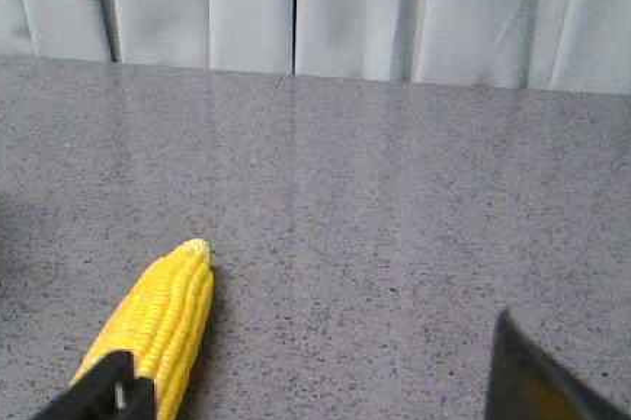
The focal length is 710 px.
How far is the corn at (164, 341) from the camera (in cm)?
35.1
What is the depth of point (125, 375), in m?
0.102
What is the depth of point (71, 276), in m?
0.453
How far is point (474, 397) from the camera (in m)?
0.374
